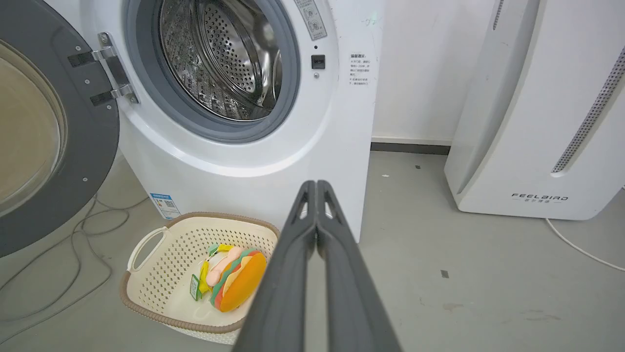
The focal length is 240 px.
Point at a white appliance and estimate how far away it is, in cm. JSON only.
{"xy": [534, 166], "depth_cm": 57.6}
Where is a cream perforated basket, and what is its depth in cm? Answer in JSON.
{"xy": [155, 294], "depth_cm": 51.9}
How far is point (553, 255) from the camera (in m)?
0.602
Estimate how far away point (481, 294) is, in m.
0.545
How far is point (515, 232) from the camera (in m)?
0.668
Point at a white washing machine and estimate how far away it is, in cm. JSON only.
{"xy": [228, 83], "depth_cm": 78.7}
